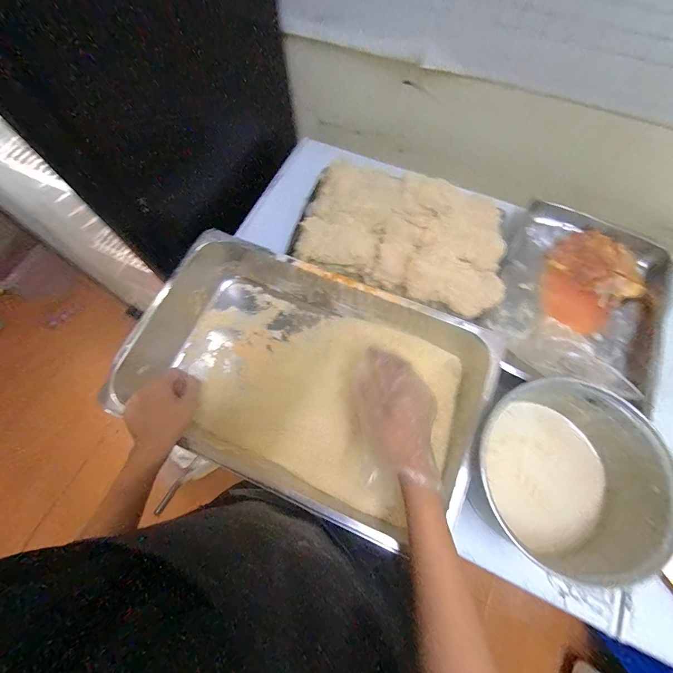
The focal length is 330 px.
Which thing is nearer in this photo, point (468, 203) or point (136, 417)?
point (136, 417)

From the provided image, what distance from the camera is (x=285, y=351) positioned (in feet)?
1.982

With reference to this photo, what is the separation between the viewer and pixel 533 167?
2.262ft

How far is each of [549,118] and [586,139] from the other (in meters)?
0.097

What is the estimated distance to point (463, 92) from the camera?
0.620m

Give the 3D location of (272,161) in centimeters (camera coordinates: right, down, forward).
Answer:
(-17.9, -48.7, 93.0)

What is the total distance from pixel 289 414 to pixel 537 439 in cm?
39.1

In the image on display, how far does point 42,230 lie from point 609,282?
137.5 centimetres

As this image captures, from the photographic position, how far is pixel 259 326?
2.041 feet

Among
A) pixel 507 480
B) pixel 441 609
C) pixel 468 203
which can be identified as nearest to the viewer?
pixel 441 609

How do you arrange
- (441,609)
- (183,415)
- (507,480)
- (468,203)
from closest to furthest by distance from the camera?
1. (441,609)
2. (183,415)
3. (507,480)
4. (468,203)

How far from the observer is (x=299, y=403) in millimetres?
566

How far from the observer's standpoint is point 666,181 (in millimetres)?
661

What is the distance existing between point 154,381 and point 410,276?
1.390ft

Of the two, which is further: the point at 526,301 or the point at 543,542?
the point at 526,301

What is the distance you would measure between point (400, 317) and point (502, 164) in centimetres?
42.2

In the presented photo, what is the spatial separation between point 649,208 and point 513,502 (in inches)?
26.81

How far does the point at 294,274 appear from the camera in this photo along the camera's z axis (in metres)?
0.563

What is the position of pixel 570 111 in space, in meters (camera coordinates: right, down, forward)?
(0.415, -0.400, 0.594)

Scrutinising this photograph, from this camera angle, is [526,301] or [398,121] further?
[398,121]

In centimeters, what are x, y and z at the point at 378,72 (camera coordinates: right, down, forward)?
(8.3, -53.0, 67.3)

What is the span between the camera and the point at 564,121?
610mm

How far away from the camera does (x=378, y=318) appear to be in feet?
1.868
